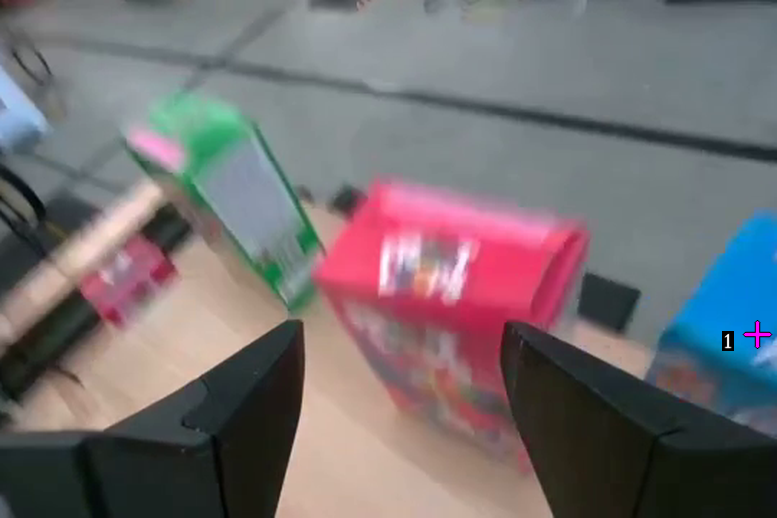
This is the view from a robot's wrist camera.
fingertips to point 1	7.6 cm.
